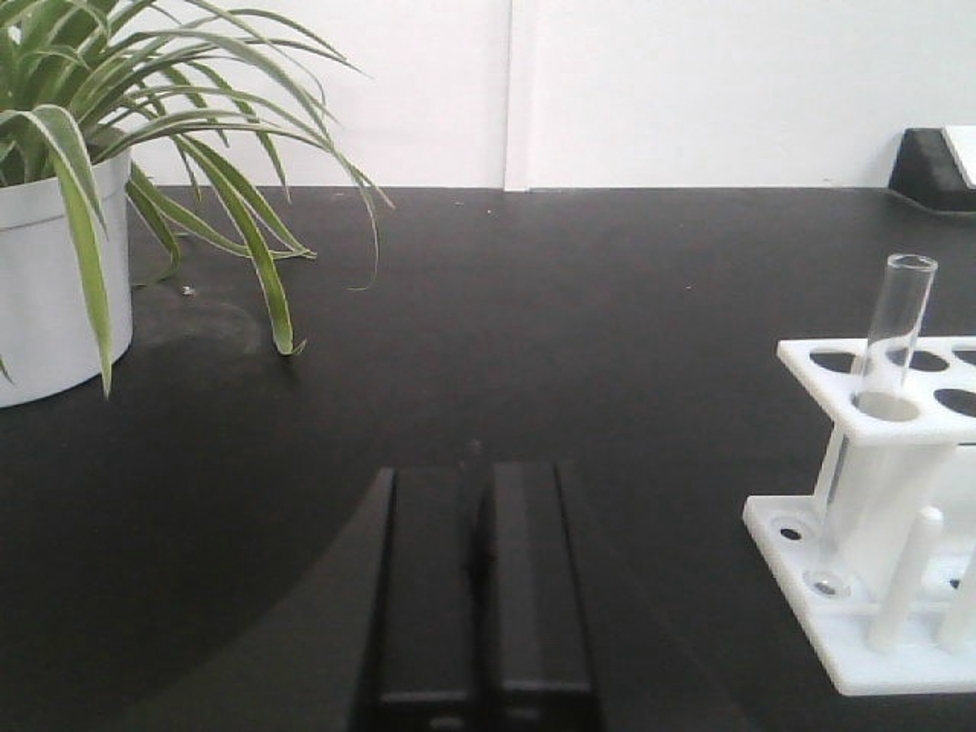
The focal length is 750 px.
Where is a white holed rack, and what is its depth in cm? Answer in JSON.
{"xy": [895, 633], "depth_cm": 28.4}
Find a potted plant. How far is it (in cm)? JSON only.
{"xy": [102, 77], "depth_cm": 40.2}
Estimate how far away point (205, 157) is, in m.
0.492
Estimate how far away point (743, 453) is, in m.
0.407
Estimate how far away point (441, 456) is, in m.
0.400
